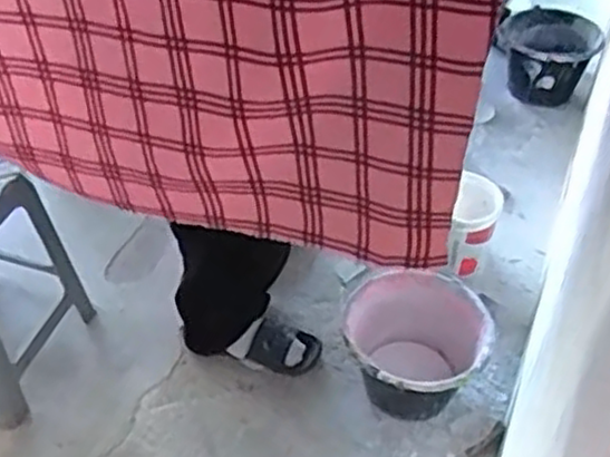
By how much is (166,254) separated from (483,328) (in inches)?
32.23

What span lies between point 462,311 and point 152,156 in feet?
3.454

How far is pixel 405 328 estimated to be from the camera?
1817 millimetres

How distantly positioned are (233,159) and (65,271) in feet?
3.537

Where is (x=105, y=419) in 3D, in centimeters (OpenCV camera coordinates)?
(-41.2, 39.5, 162.4)

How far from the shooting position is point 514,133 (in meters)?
2.478

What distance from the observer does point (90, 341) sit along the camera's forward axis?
1.794 metres

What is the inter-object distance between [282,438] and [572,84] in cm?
143.5

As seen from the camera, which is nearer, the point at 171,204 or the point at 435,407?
the point at 171,204

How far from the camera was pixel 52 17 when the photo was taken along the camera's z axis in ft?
2.294

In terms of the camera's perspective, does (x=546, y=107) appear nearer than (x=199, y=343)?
No

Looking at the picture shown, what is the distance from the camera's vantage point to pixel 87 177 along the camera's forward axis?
0.819m

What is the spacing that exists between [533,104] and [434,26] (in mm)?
2047

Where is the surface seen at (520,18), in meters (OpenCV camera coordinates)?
(0.692, -0.677, 2.595)

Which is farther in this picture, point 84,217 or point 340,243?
point 84,217

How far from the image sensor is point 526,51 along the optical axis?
8.049ft

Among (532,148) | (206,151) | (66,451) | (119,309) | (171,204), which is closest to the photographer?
(206,151)

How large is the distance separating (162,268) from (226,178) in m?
1.306

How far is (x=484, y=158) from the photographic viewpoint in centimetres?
245.7

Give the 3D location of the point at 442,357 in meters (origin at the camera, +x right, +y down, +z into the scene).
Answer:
(0.304, 0.286, 1.781)

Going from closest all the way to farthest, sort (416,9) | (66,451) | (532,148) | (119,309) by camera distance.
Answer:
(416,9) → (66,451) → (119,309) → (532,148)

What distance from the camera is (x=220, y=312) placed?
160.0 cm

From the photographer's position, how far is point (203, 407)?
1659 millimetres
